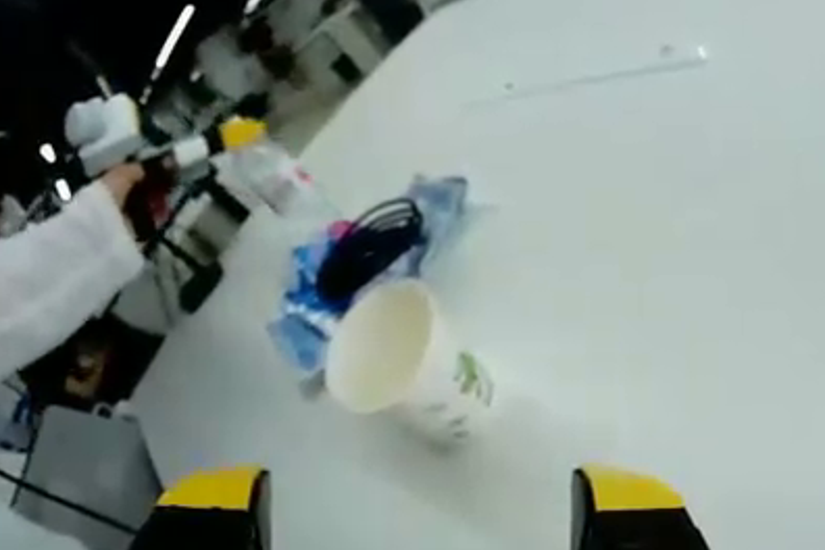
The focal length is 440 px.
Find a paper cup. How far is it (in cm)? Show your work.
Location: (396, 361)
Endpoints: (350, 313), (470, 432)
Size in pixels = √((470 - 350)² + (432 - 313)²) = 169 px
True size ≈ 9.0 cm
Depth = focal length × true size / size in pixels = 440 × 9.0 / 169 = 23.4 cm
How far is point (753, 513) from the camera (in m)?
0.120
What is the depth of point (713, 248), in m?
0.208
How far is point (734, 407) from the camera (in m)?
0.154
